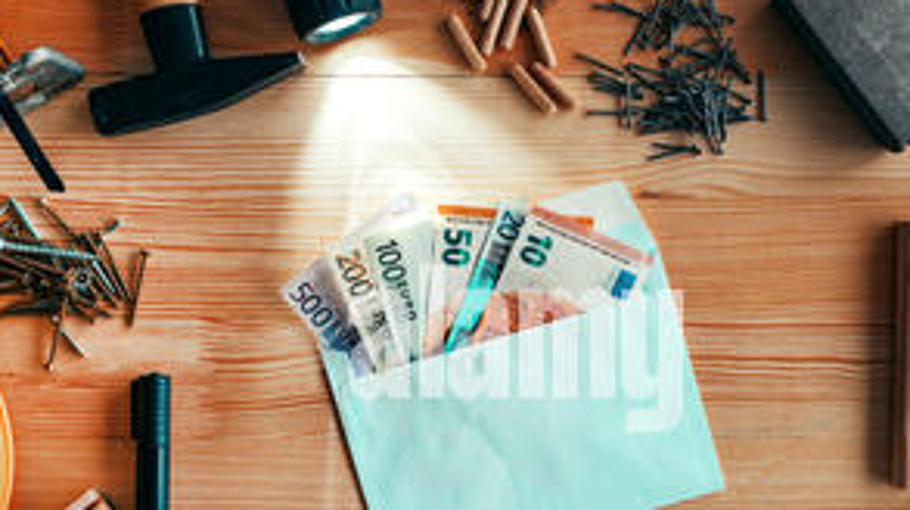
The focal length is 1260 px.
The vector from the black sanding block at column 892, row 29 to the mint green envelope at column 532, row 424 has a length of 0.248 m.
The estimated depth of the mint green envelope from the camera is 0.592 m.
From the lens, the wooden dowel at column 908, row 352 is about 0.591 m away.
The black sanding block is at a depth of 0.583 m.
